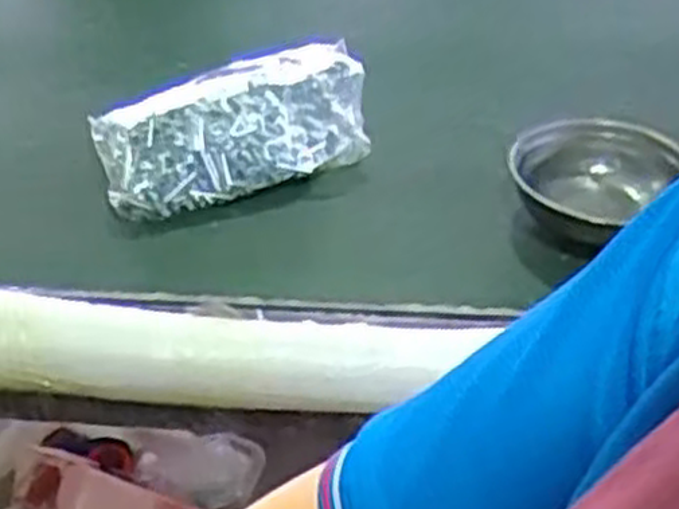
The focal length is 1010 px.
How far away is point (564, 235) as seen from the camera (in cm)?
94.6

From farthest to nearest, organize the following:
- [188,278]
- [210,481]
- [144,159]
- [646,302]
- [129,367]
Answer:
1. [210,481]
2. [144,159]
3. [188,278]
4. [129,367]
5. [646,302]

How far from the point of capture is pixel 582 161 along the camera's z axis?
0.99 m

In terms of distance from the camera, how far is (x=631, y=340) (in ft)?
0.92

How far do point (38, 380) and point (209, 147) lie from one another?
28.2cm

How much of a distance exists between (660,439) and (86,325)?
24.61 inches

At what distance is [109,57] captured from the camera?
4.399 feet

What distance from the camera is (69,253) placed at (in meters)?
1.00

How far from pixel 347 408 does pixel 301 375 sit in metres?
0.04

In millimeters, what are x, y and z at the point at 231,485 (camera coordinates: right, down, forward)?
(-192, 411, 1775)

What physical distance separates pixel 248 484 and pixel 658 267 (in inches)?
63.46

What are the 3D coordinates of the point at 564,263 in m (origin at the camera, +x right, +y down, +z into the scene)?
(0.203, 0.009, 0.952)

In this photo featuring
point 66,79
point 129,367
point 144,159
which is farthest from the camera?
point 66,79

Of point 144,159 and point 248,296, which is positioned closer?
point 248,296

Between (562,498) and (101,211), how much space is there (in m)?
0.83

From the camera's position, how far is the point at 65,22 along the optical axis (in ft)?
4.55

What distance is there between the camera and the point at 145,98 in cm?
100.5

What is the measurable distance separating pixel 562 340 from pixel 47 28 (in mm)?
1208

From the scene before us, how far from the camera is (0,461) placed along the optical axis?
65.70 inches

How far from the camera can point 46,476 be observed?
155.1 centimetres

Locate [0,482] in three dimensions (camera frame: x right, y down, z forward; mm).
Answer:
(-587, 398, 1689)

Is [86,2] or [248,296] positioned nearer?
[248,296]

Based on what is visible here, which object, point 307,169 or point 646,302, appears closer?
point 646,302
